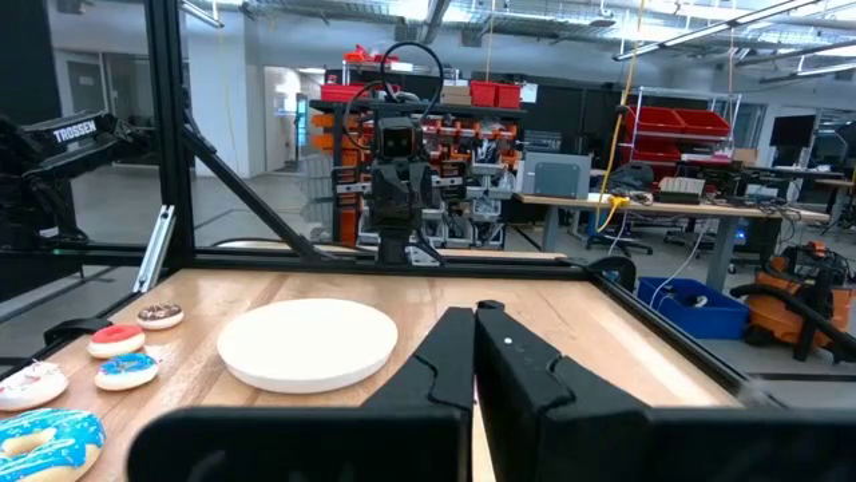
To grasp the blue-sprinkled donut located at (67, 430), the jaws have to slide left.
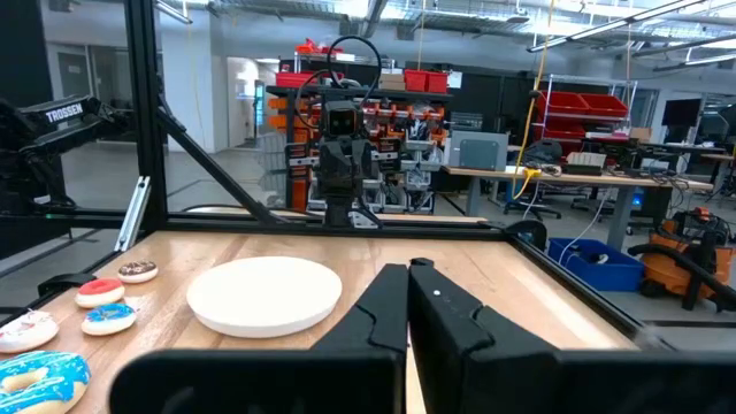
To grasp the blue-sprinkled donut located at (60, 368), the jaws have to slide left.
